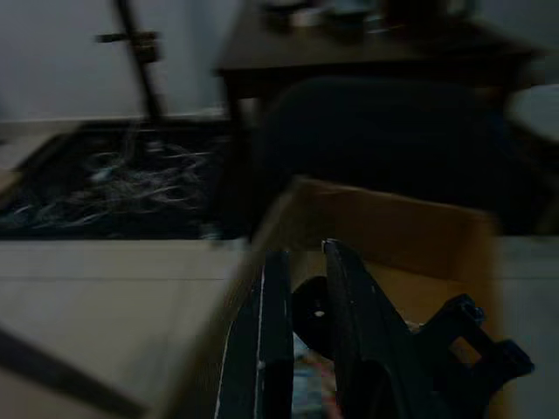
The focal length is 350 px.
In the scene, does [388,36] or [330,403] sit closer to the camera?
[330,403]

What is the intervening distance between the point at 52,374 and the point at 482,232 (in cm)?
71.0

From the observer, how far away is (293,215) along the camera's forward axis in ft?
1.884

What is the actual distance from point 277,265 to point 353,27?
103.4cm

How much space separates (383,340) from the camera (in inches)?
2.69

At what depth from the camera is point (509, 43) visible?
0.823 meters

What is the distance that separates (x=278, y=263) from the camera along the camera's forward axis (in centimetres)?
9.3

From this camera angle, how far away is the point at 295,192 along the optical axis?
57.5 centimetres

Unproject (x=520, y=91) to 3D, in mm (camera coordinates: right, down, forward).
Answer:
(576, -268, 842)

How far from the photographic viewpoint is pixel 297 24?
105.5cm

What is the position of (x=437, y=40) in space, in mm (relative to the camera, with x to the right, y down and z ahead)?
(382, -394, 852)

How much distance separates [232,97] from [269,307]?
0.812 m

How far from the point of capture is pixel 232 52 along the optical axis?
34.51 inches

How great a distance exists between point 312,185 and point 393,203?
0.136m

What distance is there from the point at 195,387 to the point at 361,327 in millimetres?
345

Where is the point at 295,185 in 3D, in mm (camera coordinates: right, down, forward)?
(28, -31, 590)

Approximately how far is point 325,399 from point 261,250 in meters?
0.212

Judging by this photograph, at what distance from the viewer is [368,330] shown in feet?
0.231

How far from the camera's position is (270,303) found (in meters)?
0.078
